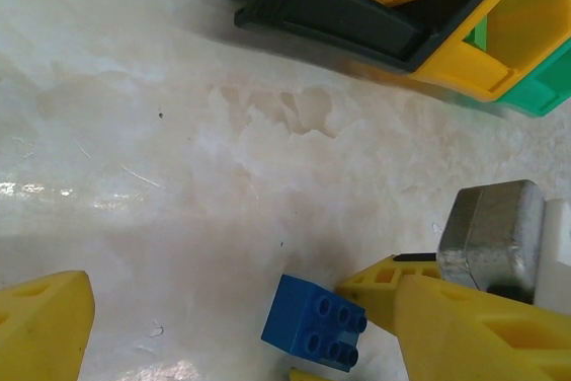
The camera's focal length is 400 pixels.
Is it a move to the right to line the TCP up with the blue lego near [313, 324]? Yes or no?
yes
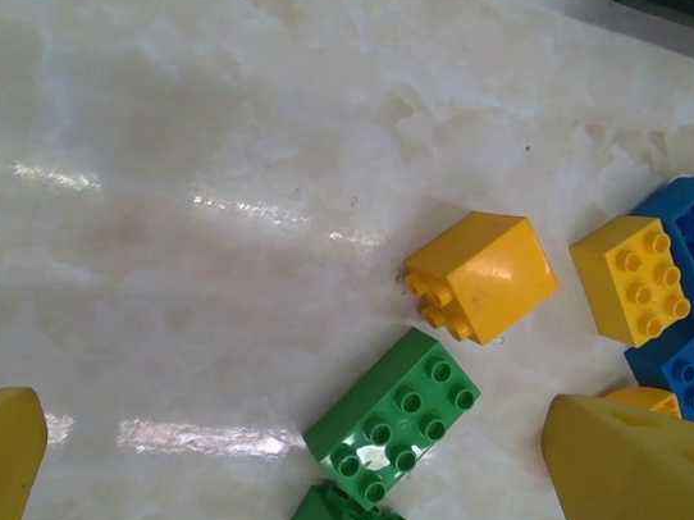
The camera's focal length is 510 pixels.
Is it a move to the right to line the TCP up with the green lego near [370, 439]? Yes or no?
yes
